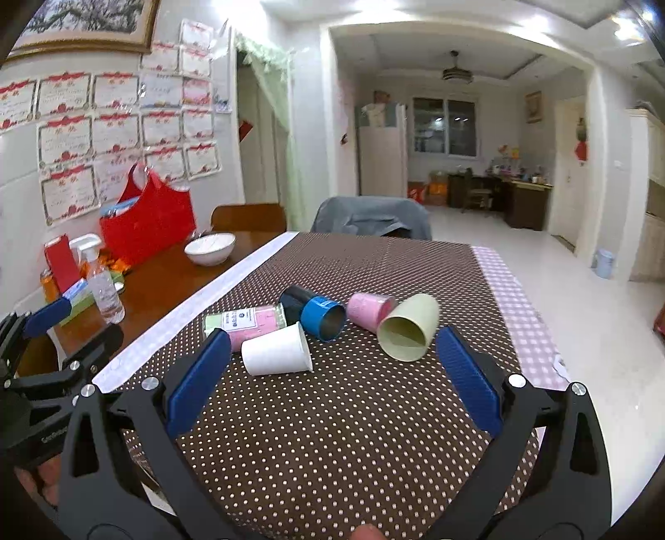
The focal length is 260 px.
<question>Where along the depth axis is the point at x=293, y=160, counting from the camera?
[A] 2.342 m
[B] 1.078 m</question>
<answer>[A]</answer>
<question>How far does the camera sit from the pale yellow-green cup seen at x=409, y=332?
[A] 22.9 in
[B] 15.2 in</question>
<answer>[B]</answer>
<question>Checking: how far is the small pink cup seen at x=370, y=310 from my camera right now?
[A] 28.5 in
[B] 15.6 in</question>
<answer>[B]</answer>
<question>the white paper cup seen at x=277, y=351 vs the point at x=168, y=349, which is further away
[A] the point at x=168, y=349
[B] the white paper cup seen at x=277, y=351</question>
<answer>[A]</answer>
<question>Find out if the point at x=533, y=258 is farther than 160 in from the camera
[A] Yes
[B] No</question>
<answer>[B]</answer>
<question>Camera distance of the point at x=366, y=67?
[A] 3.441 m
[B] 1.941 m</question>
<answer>[A]</answer>
